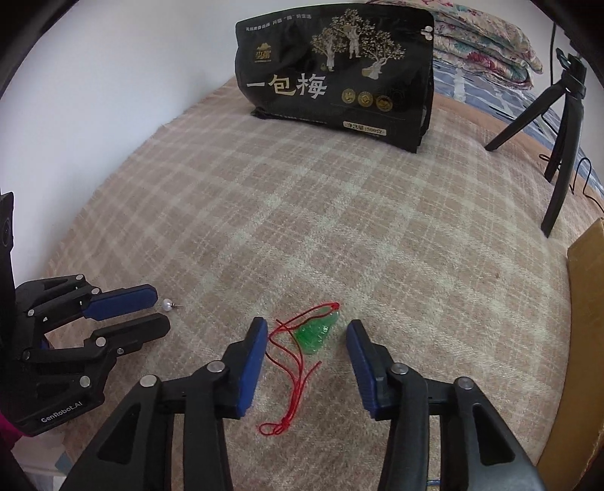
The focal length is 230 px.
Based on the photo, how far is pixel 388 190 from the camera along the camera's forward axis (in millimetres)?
175

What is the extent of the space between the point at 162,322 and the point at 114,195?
0.26 meters

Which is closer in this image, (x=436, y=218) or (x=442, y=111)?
(x=436, y=218)

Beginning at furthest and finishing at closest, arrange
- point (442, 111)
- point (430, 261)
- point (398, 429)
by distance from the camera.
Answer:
point (442, 111), point (430, 261), point (398, 429)

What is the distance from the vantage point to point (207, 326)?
0.14 m

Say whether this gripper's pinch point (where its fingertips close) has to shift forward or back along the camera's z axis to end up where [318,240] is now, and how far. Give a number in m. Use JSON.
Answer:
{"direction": "forward", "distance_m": 0.030}

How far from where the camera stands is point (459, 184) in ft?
0.56

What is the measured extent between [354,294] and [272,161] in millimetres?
151

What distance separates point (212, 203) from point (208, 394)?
0.559ft

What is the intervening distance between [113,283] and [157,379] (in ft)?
0.56

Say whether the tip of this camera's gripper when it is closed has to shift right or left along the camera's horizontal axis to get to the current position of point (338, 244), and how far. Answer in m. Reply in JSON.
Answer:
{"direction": "right", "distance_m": 0.023}

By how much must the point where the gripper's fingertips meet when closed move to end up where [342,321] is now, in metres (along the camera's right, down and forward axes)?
(0.021, -0.003, 0.001)

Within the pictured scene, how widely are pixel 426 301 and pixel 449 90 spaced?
20.46 inches

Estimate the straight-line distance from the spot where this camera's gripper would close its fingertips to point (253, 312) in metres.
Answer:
0.03

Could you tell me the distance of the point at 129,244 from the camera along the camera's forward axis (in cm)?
18.9

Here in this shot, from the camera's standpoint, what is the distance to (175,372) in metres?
0.12

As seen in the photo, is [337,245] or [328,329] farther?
[337,245]

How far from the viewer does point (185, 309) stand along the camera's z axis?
0.482ft

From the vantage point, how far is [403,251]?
0.480 feet

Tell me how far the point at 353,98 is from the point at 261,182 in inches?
5.06

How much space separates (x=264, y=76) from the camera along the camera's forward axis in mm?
214

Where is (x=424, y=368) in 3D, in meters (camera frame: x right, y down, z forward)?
(0.068, 0.059, 0.108)

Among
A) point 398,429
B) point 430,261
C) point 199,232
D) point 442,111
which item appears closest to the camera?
point 398,429

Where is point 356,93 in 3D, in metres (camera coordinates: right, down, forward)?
(0.052, -0.167, 0.181)

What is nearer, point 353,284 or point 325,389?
point 325,389

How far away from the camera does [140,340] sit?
11.0 centimetres

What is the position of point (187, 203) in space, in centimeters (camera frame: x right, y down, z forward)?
(-11.2, -5.7, 20.0)
